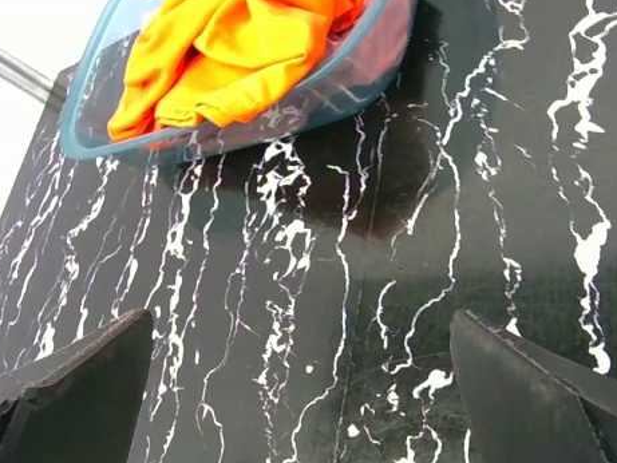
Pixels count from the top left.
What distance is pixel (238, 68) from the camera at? Maybe 356 millimeters.
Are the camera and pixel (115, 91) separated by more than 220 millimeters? yes
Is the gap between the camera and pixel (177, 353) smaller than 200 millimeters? no
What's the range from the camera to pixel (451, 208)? That's 307 millimeters.
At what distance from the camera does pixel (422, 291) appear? Pixel (422, 291) sits about 296 millimeters away.
